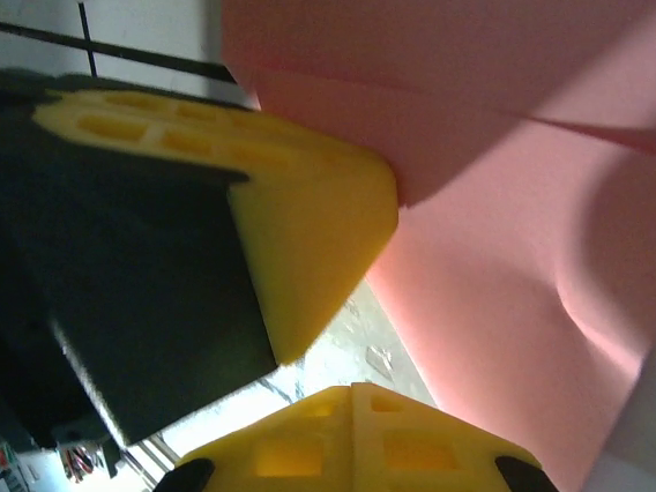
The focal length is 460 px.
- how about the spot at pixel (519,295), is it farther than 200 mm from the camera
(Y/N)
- N.
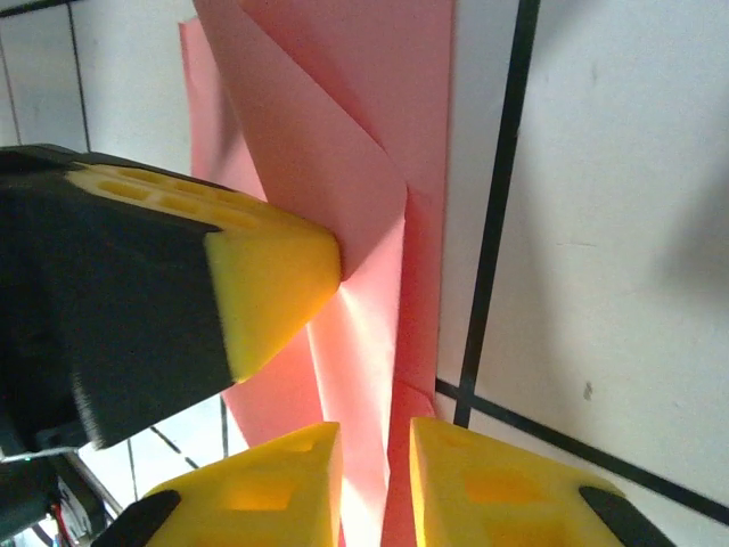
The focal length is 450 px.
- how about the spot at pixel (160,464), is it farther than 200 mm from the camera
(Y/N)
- Y.
